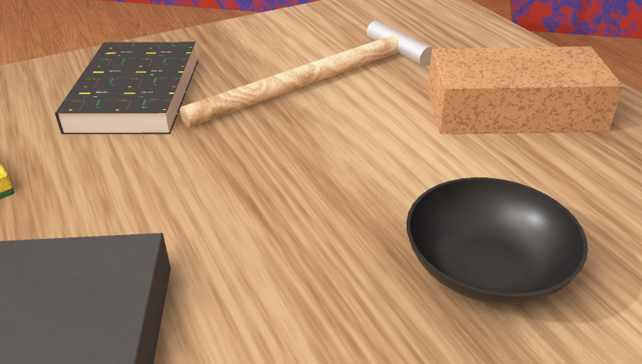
Prompt: Say the depth of the box at pixel (x=522, y=90). In millimeters, please.
Response: 666 mm

Prompt: how far is it point (x=7, y=192) to point (x=606, y=205)
In millimeters, please.
Response: 586 mm

Prompt: please estimate depth for the hammer at pixel (x=310, y=73)
In millimeters, please.
Response: 778 mm

Prompt: How far off is the bowl at pixel (x=496, y=240) from whoever took this picture? In millimeters, please.
Response: 555 mm

Prompt: Please report the distance between the lens and point (x=490, y=83). In millimeters, please.
Response: 670 mm

Prompt: Camera-to-point (x=132, y=319) range? In millimeters, please.
Response: 438 mm

Prompt: Can you tell me which is farther away, point (x=572, y=249) or the book at pixel (x=129, y=89)?
Response: the book at pixel (x=129, y=89)

Prompt: If I'm looking through this camera, how far away is point (x=543, y=266)? In millimeters, please.
Response: 522 mm

